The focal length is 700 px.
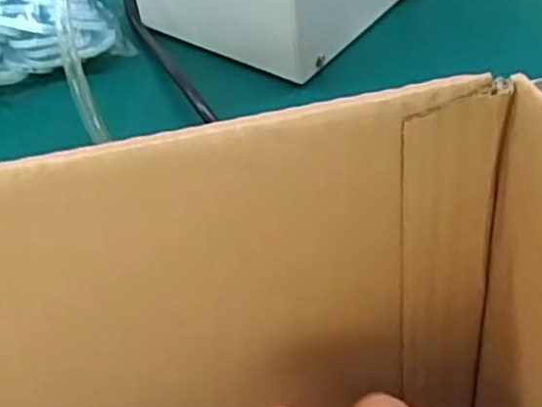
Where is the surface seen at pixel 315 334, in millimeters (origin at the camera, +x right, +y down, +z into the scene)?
(17, 48, 265)

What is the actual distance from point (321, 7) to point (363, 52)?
0.181ft

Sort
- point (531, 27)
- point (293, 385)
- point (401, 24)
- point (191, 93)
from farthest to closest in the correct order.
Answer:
point (531, 27) → point (401, 24) → point (191, 93) → point (293, 385)

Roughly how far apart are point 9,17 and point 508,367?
31.3 centimetres

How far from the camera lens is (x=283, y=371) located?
0.903 feet

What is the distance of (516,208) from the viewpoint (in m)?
0.215

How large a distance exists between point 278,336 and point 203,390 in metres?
0.039

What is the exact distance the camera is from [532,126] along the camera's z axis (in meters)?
0.195

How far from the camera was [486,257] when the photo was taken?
0.820 ft

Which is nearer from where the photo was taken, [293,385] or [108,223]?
[108,223]

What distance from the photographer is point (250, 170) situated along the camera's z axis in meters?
0.204

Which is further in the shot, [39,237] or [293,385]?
[293,385]

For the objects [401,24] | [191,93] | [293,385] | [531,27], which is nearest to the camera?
[293,385]

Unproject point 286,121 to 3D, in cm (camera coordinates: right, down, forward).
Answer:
(0.4, -2.3, 19.6)

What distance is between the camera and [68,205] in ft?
0.660

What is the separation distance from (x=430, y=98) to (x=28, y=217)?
12.0 centimetres

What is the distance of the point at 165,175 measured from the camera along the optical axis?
20.0 cm

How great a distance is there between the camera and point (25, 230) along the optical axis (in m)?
0.205

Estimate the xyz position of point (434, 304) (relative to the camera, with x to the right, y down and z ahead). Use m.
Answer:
(0.062, 0.038, 0.265)

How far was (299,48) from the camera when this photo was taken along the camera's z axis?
1.220ft

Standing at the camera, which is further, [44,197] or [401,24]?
[401,24]

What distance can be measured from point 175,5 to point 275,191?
0.238 meters
